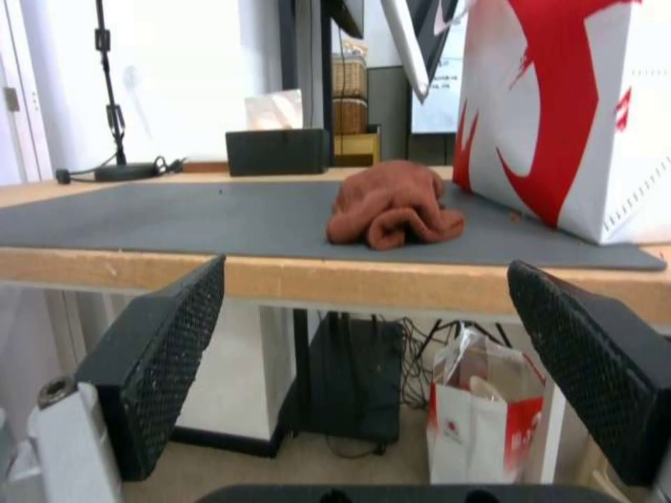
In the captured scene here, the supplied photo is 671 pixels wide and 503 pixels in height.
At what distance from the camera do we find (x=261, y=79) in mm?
1015

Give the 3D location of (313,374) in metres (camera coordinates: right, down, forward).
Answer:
(-0.096, 0.371, 1.395)

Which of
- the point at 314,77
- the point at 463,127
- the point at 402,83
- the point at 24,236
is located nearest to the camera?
the point at 24,236

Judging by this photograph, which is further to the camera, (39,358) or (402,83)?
(402,83)

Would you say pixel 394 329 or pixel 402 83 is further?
pixel 402 83

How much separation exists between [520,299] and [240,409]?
45.85 inches

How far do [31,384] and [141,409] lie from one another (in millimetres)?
1210

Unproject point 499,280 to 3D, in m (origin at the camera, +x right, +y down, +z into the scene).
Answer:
(0.110, 0.013, 0.229)

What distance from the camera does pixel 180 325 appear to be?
9.0 cm

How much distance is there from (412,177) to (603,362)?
0.781ft

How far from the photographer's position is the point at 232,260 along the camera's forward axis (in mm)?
271

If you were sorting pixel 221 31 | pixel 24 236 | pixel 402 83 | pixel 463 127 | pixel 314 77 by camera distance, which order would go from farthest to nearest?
pixel 402 83 → pixel 314 77 → pixel 221 31 → pixel 463 127 → pixel 24 236

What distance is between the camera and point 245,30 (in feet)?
3.068

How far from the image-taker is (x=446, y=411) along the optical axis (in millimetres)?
968

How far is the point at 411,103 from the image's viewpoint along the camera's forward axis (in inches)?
95.49

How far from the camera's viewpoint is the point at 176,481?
1.098 m

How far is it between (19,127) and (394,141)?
2377 millimetres

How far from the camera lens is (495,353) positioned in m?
1.118

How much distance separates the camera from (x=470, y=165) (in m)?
0.473

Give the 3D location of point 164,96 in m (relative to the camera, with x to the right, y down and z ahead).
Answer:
(-0.498, -0.344, 0.972)

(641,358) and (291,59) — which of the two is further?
(291,59)

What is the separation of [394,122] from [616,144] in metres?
2.652

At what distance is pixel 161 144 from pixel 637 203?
3.565ft
